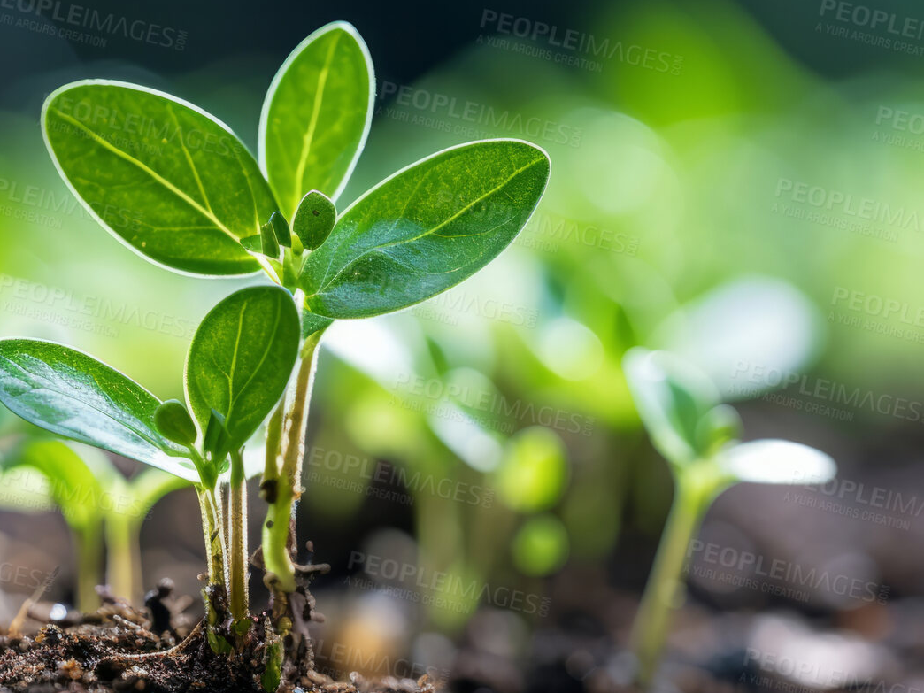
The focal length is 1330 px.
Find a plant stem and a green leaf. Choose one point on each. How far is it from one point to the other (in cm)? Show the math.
Plant stem: pixel (288, 473), depth ≈ 13.6 cm
Green leaf: pixel (425, 228), depth ≈ 12.8 cm
Difference in the image plane ≈ 2.7 cm
Depth difference = 13.6 - 12.8 = 0.8 cm
Distance = sqrt(difference in the image plane^2 + depth difference^2) = sqrt(2.7^2 + 0.8^2) = 2.8 cm
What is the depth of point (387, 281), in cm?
12.8
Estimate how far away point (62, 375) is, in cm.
13.2
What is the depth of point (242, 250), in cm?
13.5
